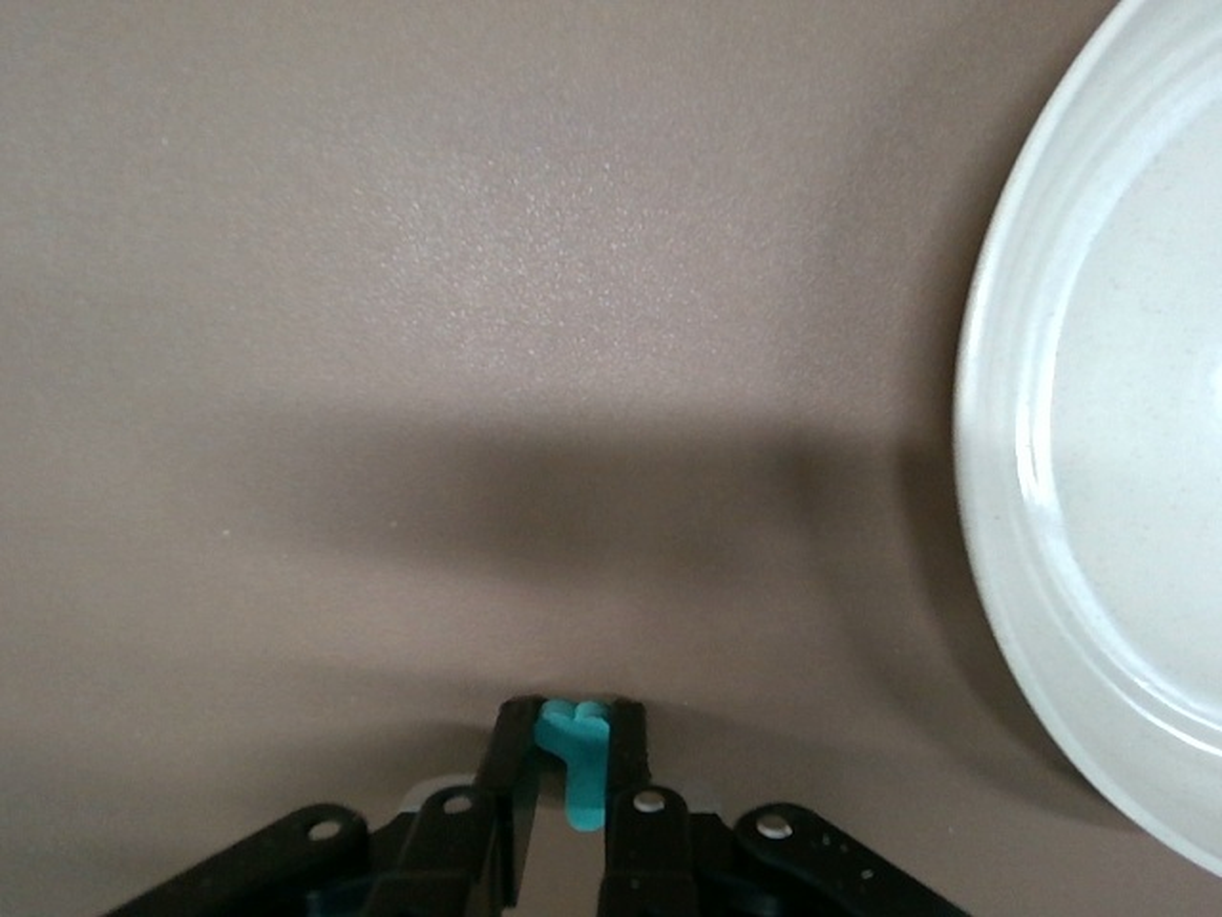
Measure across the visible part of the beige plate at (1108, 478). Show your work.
Real size ≈ 12.8 cm
Opposite edges: (1088, 41), (1088, 780)
Size in pixels = 780 − 41 = 739 px
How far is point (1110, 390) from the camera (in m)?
0.147
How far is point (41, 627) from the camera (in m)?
0.154
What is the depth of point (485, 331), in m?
0.148
